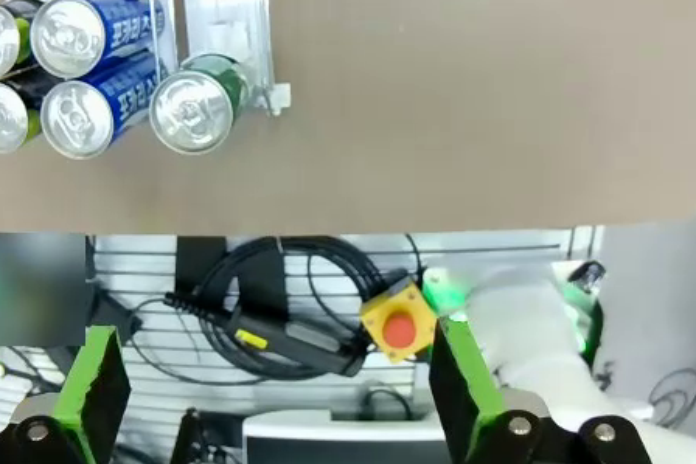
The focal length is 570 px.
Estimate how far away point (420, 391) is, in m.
0.720
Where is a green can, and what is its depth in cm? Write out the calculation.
Location: (199, 101)
Endpoints: (163, 80), (234, 123)
Span in the image = √((234 - 163)² + (123 - 80)²) = 83 px
Actual span ≈ 5.0 cm
Distance = focal length × actual span / span in the image = 570 × 5.0 / 83 = 34.3 cm
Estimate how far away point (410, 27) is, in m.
0.449
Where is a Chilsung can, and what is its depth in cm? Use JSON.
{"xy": [89, 28], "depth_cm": 32.5}
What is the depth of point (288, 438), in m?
0.713
